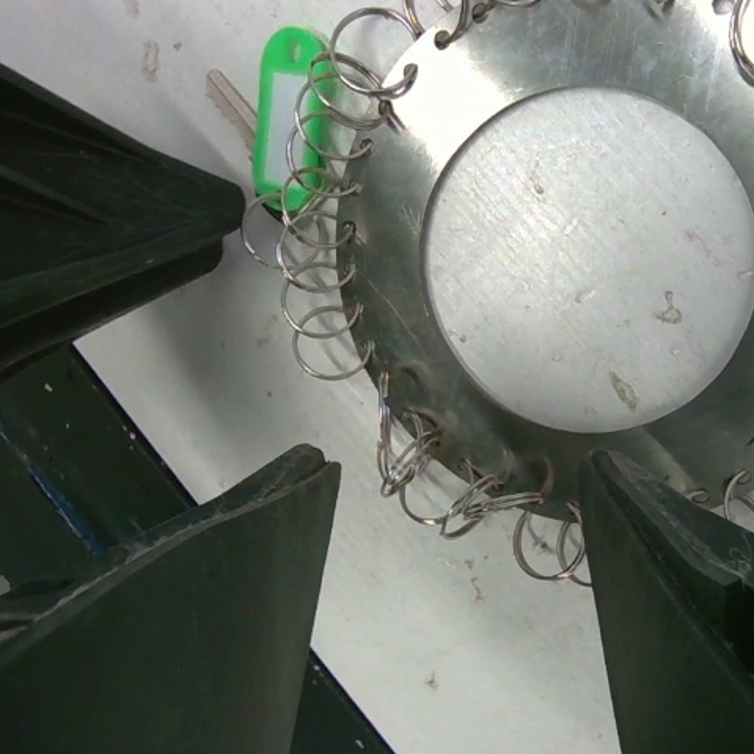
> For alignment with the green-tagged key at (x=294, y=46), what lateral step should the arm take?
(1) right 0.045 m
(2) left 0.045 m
2
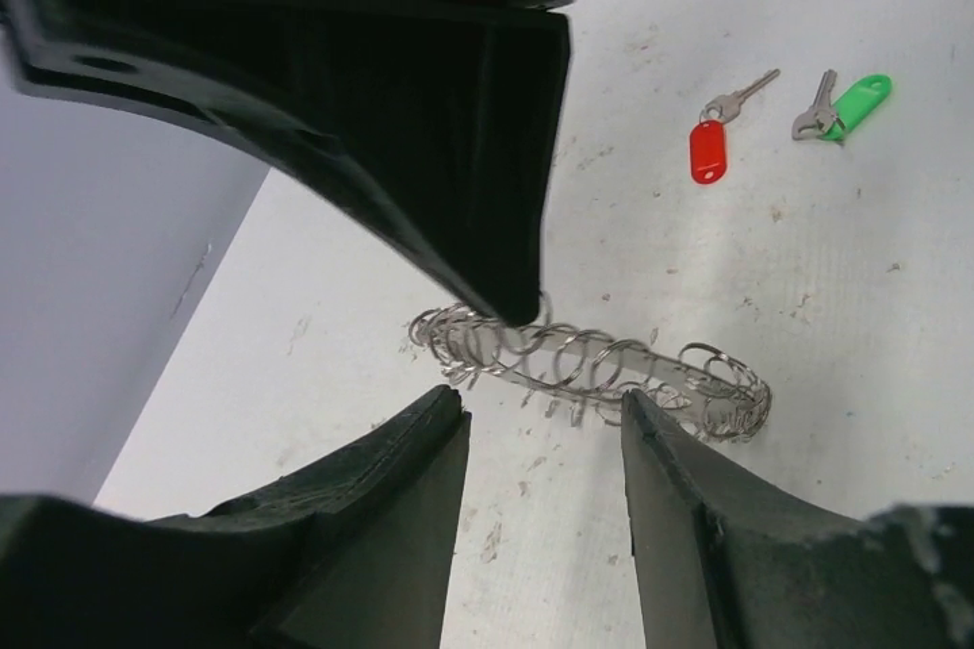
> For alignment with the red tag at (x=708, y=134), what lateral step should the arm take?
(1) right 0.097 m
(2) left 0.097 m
1
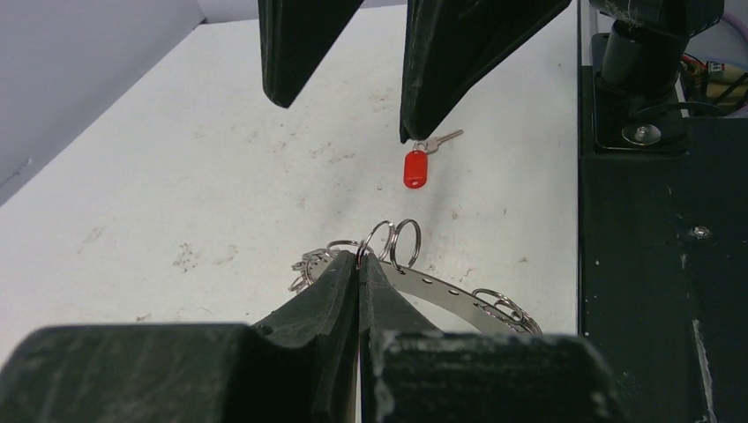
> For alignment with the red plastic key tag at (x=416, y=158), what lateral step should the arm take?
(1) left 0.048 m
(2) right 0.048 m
2
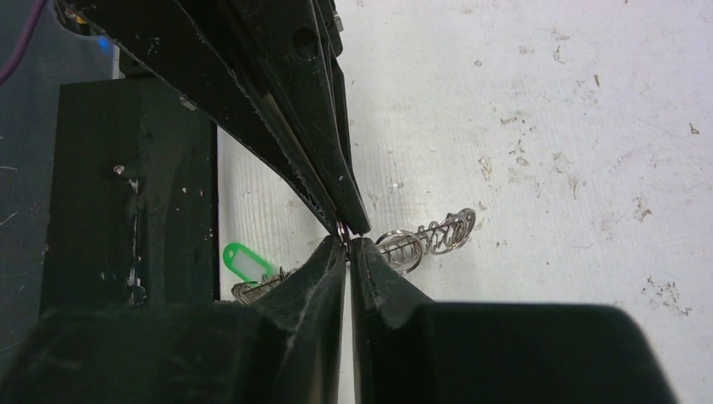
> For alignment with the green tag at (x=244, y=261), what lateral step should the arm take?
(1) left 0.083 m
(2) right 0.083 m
1
